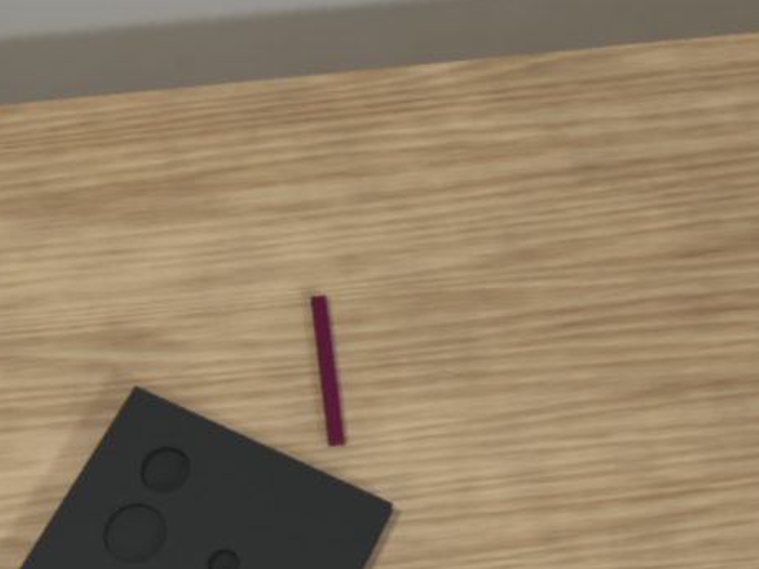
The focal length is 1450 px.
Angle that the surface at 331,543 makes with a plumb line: 90°
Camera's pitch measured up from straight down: 31°
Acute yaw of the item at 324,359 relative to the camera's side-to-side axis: 83°
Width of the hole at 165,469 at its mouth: 3 cm
